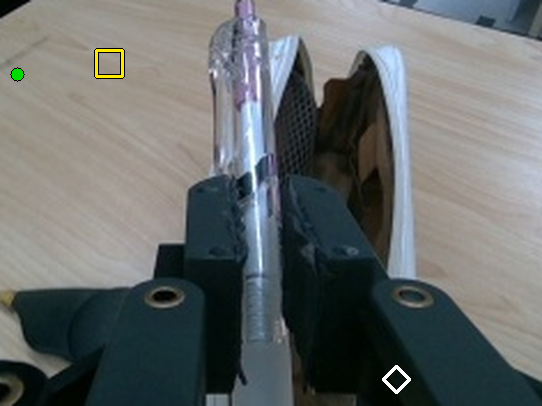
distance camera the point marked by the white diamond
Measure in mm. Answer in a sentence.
The depth of the point marked by the white diamond is 65 millimeters.
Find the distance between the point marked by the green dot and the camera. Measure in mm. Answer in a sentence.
Looking through the camera, the point marked by the green dot is about 414 millimeters away.
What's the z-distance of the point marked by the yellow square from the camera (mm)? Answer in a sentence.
From the lens, the point marked by the yellow square is about 419 millimeters away.
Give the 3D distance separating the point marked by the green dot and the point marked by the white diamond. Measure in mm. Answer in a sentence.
The Euclidean distance from the point marked by the green dot to the point marked by the white diamond measures 444 millimeters.
